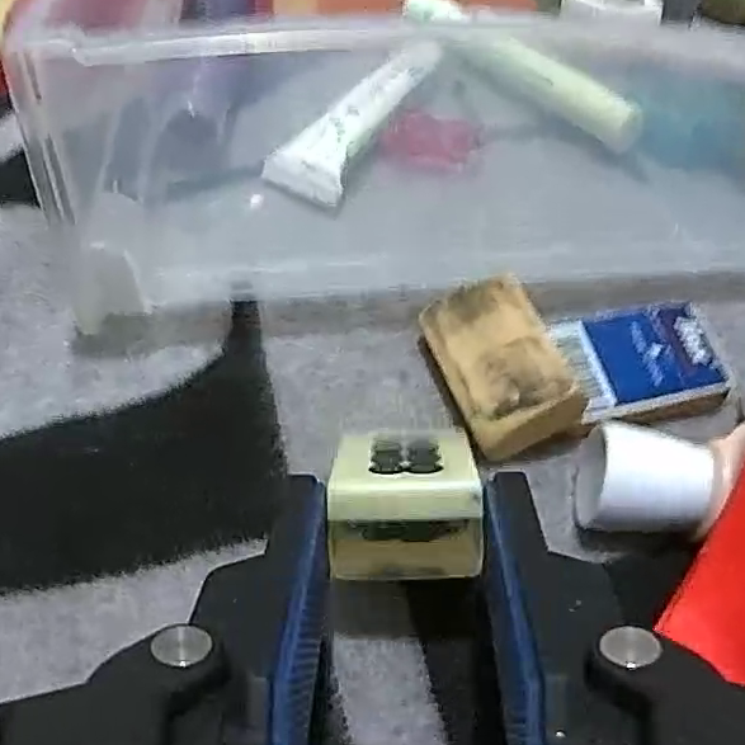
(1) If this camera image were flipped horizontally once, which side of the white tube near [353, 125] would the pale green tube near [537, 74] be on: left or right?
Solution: left
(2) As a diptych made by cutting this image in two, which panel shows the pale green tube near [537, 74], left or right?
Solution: right
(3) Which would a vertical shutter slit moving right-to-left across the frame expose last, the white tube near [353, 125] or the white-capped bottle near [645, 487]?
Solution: the white tube
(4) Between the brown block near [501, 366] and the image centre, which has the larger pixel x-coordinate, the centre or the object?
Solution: the object
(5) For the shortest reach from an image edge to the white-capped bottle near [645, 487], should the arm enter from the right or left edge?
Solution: right
